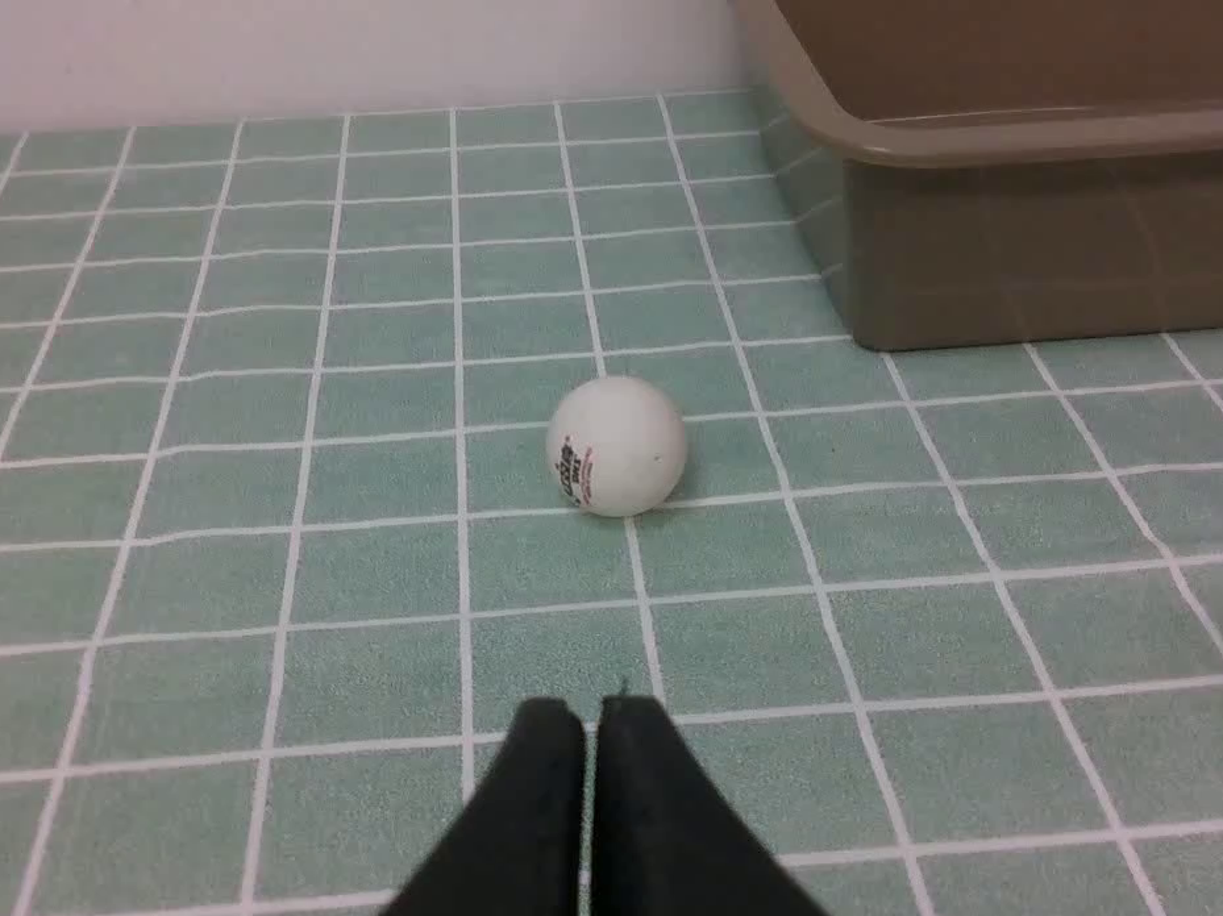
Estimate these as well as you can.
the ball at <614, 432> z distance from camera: 0.314 meters
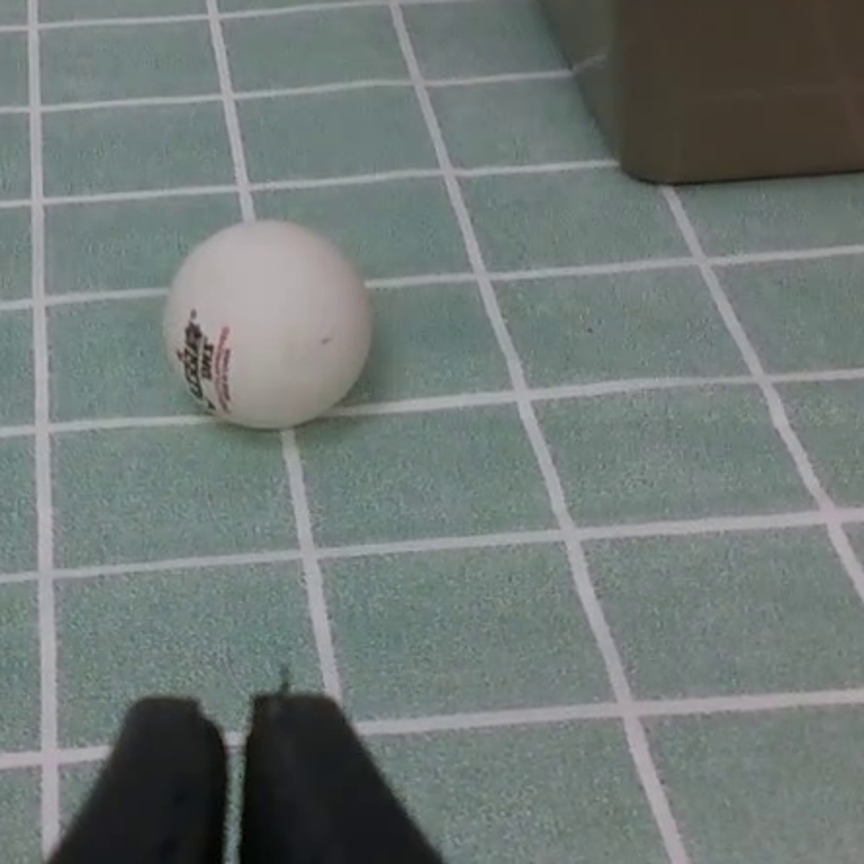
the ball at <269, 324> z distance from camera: 0.314 meters
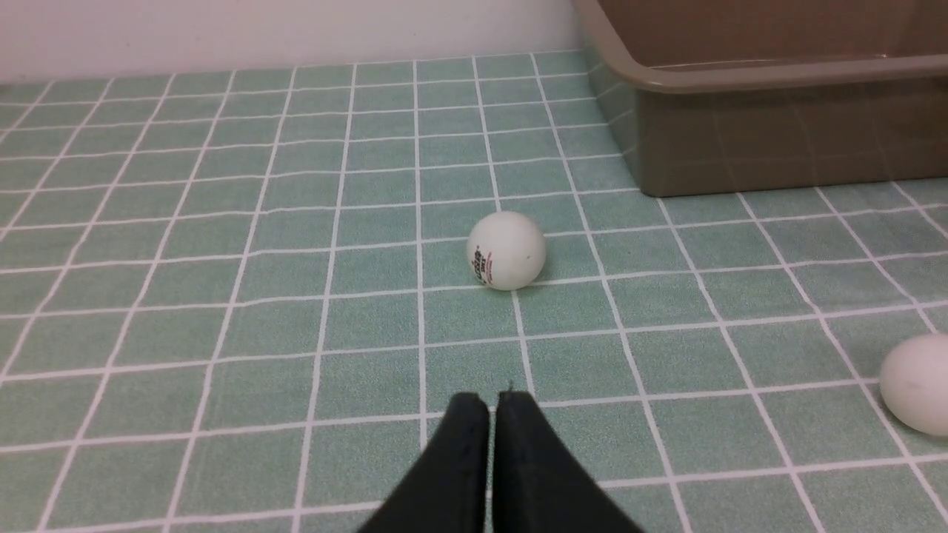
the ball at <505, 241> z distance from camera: 0.314 meters
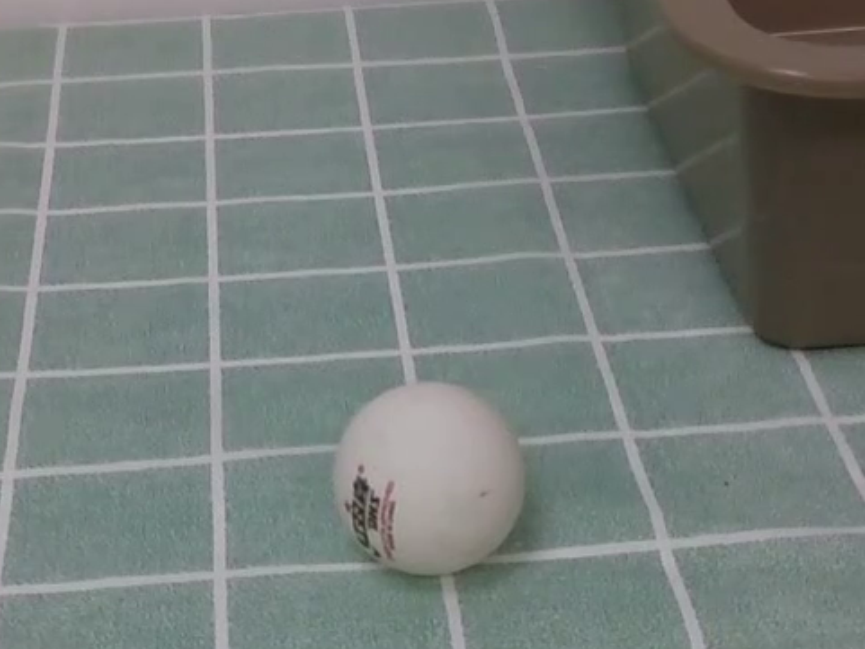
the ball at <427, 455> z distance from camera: 0.315 meters
